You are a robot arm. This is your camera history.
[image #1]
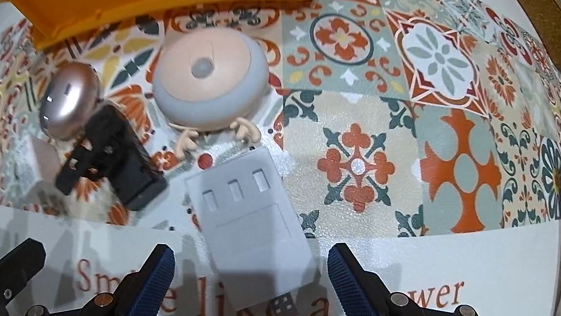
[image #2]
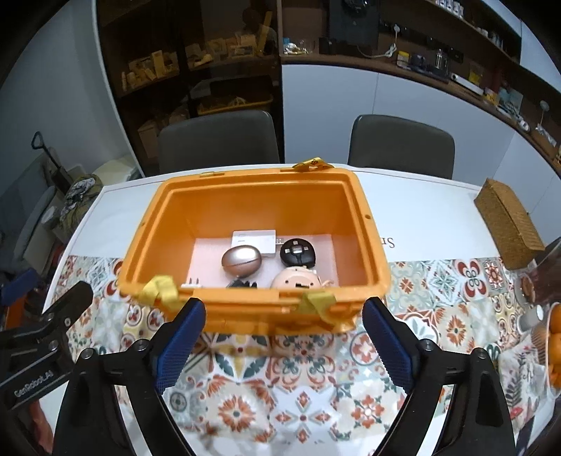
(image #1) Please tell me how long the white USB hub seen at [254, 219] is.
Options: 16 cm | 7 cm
7 cm
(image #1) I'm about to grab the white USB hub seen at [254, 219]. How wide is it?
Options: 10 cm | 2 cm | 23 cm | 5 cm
5 cm
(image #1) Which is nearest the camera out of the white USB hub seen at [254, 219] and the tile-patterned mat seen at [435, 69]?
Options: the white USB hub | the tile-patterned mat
the white USB hub
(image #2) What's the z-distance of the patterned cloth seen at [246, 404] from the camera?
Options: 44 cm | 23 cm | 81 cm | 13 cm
23 cm
